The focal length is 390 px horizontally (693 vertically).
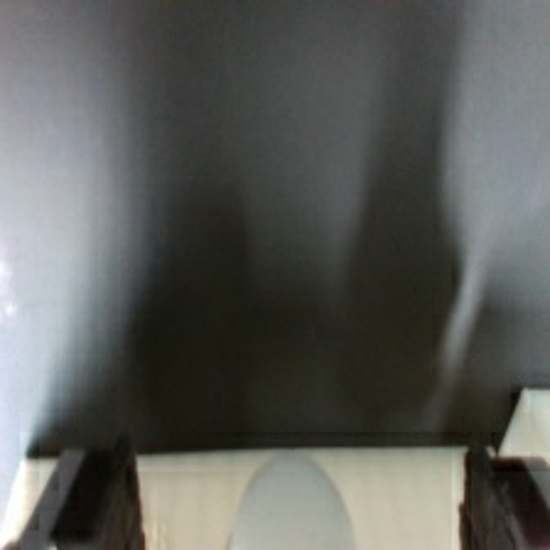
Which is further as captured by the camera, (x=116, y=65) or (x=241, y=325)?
(x=241, y=325)

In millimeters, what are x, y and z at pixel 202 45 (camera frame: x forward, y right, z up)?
(61, -12, 20)

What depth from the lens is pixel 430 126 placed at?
0.069 m

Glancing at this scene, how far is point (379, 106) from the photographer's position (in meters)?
0.067

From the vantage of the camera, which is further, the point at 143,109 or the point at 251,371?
the point at 251,371

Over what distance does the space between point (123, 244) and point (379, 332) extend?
54 millimetres

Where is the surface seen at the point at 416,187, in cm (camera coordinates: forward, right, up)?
(7.4, 2.6, 0.9)

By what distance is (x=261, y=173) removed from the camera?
2.75 inches

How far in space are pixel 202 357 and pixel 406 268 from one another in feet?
0.147

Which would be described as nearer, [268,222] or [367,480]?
[268,222]

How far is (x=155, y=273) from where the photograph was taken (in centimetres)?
7.6

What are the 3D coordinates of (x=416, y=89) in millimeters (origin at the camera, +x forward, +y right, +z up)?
(67, 24, 17)

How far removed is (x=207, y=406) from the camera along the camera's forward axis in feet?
0.298

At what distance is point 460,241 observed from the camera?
0.260 feet

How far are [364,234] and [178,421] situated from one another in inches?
1.95

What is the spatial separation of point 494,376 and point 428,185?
0.133ft

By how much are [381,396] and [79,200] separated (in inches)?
2.75

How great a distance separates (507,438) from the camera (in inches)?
4.04

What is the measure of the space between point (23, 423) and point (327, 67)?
8.0 centimetres

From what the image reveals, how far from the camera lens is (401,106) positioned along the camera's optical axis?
68 mm

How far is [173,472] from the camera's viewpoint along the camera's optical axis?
3.64 inches
